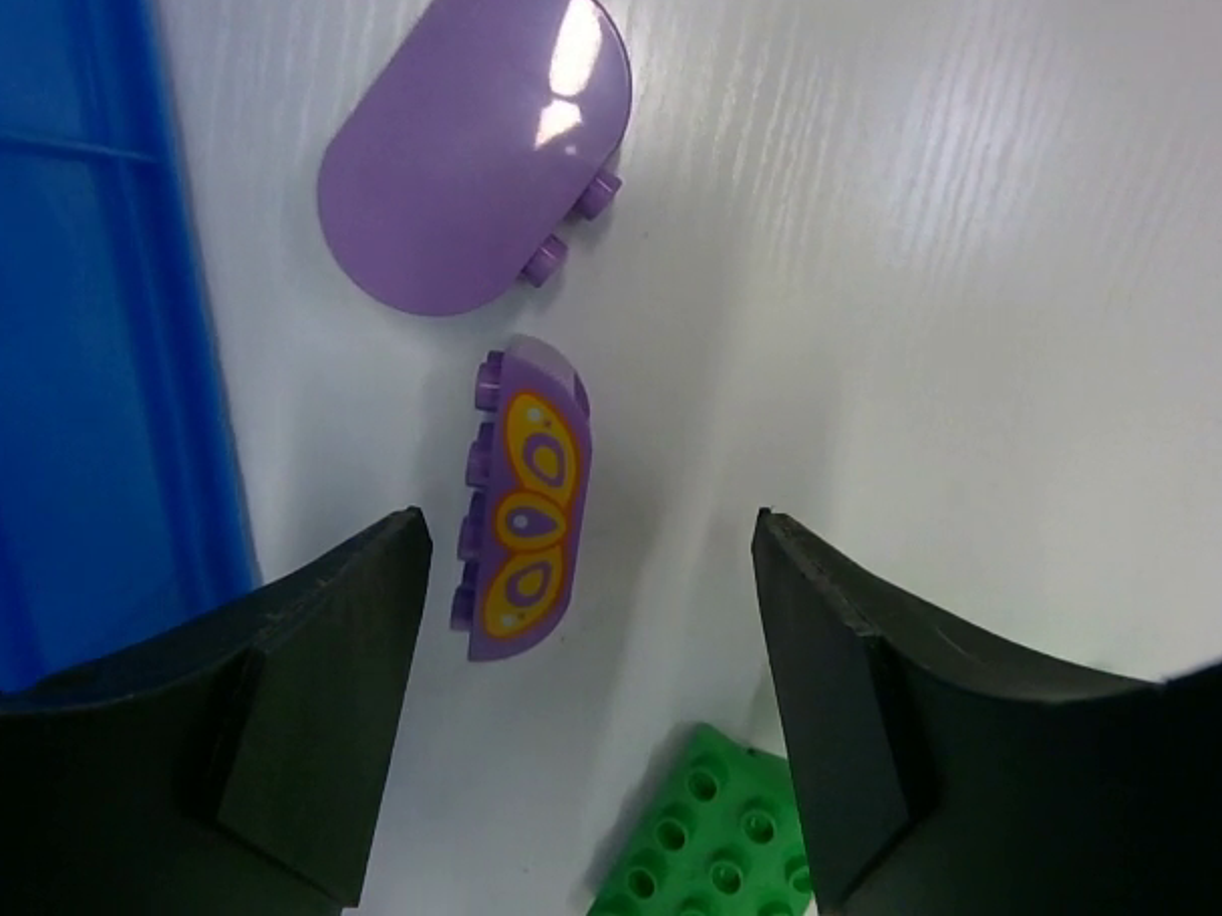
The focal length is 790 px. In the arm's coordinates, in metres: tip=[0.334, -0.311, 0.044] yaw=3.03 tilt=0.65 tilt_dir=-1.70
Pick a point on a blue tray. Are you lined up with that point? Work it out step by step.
Blue tray: pixel (113, 381)
Spot straight below the gripper: (588, 522)
Offset right in the picture: about -0.083 m
Offset up in the picture: about 0.030 m
Picture right, in the arm's axes = (cos(yaw), sin(yaw)) = (cos(3.03), sin(3.03)) = (-0.994, 0.111)
Picture up, in the arm's axes = (-sin(yaw), cos(yaw)) = (-0.111, -0.994)
Move = offset right * picture right + offset up * picture up = -0.083 * (-0.994, 0.111) + 0.030 * (-0.111, -0.994) = (0.079, -0.039) m
Goal = tip + move = (0.334, -0.311) + (0.079, -0.039) = (0.413, -0.350) m
Length of the move = sqrt(0.079^2 + (-0.039)^2) = 0.088 m
Lined up (within 0.02 m)? 0.088 >= 0.02, so no
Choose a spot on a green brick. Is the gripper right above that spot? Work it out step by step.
Green brick: pixel (717, 844)
Spot straight below the gripper: (588, 522)
Offset right in the picture: about 0.029 m
Offset up in the picture: about -0.090 m
Picture right, in the arm's axes = (cos(yaw), sin(yaw)) = (cos(3.03), sin(3.03)) = (-0.994, 0.111)
Picture up, in the arm's axes = (-sin(yaw), cos(yaw)) = (-0.111, -0.994)
Move = offset right * picture right + offset up * picture up = 0.029 * (-0.994, 0.111) + (-0.090) * (-0.111, -0.994) = (-0.019, 0.093) m
Goal = tip + move = (0.334, -0.311) + (-0.019, 0.093) = (0.315, -0.218) m
Length of the move = sqrt((-0.019)^2 + 0.093^2) = 0.095 m
Lined up (within 0.02 m)? 0.095 >= 0.02, so no
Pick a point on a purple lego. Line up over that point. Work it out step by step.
Purple lego: pixel (484, 135)
Spot straight below the gripper: (588, 522)
Offset right in the picture: about -0.017 m
Offset up in the picture: about 0.071 m
Picture right, in the arm's axes = (cos(yaw), sin(yaw)) = (cos(3.03), sin(3.03)) = (-0.994, 0.111)
Picture up, in the arm's axes = (-sin(yaw), cos(yaw)) = (-0.111, -0.994)
Move = offset right * picture right + offset up * picture up = -0.017 * (-0.994, 0.111) + 0.071 * (-0.111, -0.994) = (0.009, -0.072) m
Goal = tip + move = (0.334, -0.311) + (0.009, -0.072) = (0.343, -0.383) m
Length of the move = sqrt(0.009^2 + (-0.072)^2) = 0.073 m
Lined up to begin with (within 0.02 m)? 0.073 >= 0.02, so no
